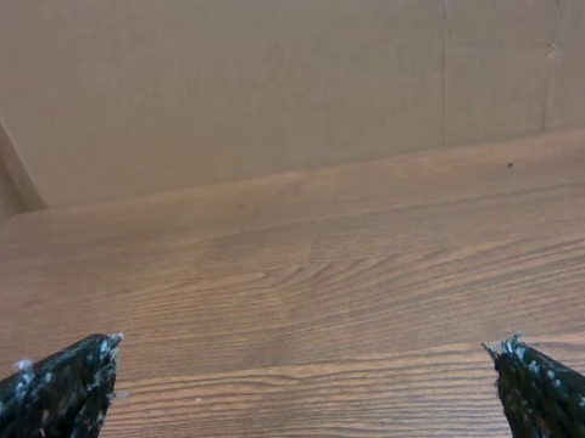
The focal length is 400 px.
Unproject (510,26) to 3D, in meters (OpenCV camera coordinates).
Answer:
(0.288, -0.256, 0.506)

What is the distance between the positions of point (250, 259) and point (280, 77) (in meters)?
0.279

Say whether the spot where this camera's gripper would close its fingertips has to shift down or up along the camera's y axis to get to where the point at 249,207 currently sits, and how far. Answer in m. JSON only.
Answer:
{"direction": "up", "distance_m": 0.050}

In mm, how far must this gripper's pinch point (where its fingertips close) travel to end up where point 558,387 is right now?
52

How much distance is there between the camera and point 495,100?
553mm

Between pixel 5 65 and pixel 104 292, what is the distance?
398 mm

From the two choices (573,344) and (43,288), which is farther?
(43,288)

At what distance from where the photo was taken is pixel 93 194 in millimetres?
682

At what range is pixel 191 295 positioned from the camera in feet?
1.315

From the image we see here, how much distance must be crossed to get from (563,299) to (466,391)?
118mm

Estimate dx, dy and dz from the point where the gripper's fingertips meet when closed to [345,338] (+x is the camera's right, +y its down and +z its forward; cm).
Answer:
(3.8, 6.1, 21.6)

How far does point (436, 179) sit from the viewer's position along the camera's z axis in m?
0.501

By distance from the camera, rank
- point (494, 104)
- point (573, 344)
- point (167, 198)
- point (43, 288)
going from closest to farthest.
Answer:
point (573, 344), point (43, 288), point (494, 104), point (167, 198)

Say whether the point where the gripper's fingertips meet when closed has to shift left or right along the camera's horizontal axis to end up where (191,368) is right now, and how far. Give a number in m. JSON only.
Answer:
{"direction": "left", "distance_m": 0.084}

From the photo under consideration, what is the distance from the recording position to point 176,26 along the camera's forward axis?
0.541m

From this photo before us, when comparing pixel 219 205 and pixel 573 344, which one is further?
pixel 219 205

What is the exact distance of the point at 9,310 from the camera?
17.50 inches

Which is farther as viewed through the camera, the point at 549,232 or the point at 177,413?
the point at 549,232

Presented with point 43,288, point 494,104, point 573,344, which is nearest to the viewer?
point 573,344

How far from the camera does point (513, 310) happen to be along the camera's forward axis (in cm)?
29.8

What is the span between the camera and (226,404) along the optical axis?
0.283 meters

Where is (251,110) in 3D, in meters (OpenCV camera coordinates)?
(-0.060, -0.161, 0.590)

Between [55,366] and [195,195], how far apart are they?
54.8 cm

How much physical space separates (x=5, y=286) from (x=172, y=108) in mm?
316

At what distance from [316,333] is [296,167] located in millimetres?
352

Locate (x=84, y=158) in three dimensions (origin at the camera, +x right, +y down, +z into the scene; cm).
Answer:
(-33.3, -9.7, 65.1)

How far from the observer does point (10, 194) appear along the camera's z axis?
699mm
